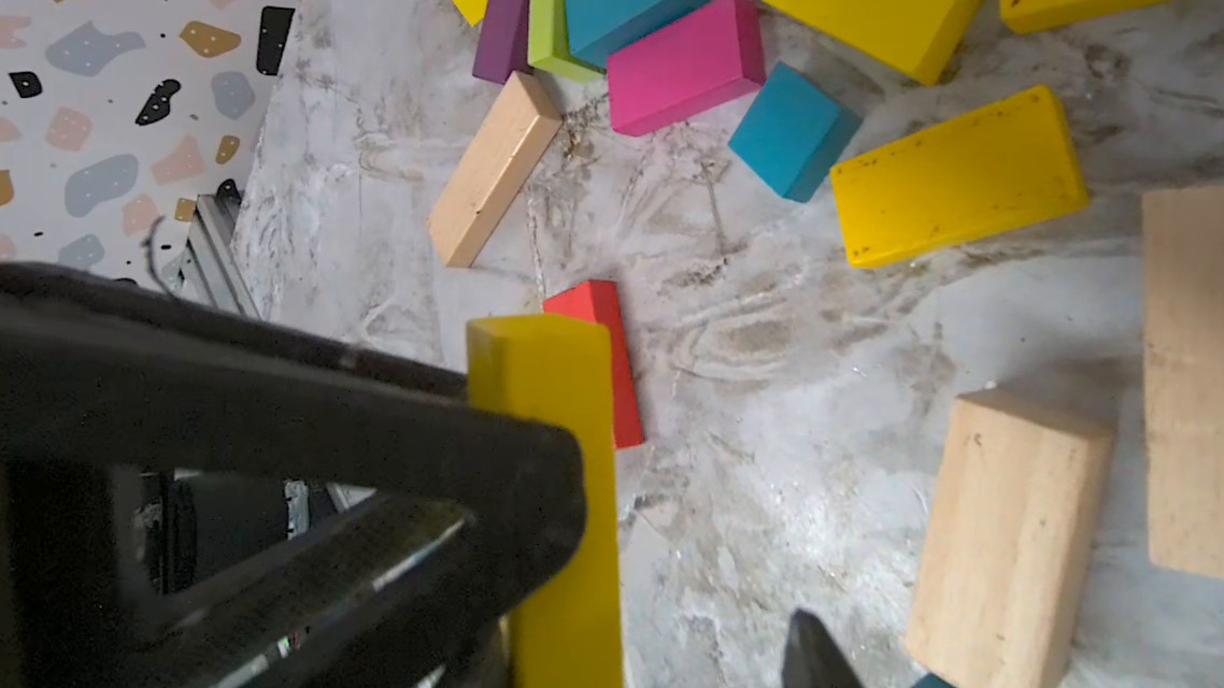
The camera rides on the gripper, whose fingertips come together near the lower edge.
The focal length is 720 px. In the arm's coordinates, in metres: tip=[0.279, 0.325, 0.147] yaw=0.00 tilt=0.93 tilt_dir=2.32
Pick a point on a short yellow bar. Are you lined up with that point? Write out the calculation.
Short yellow bar: pixel (981, 176)
Where the gripper would land if lowered vertically: (651, 655)
Error right in the image ≈ 0.009 m
Error up in the image ≈ 0.079 m
Image right, in the arm's axes = (cos(yaw), sin(yaw)) = (cos(0.00), sin(0.00)) = (1.000, 0.000)
Image up, in the arm's axes = (-sin(yaw), cos(yaw)) = (0.000, 1.000)
Move = error right × image right + error up × image up = 0.009 × (1.000, 0.000) + 0.079 × (0.000, 1.000) = (0.009, 0.079) m
New position = tip + move = (0.279, 0.325) + (0.009, 0.079) = (0.288, 0.404) m
Distance to move = √(0.009² + 0.079²) = 0.080 m
Lined up (within 0.02 m)? 0.080 ≥ 0.02, so no
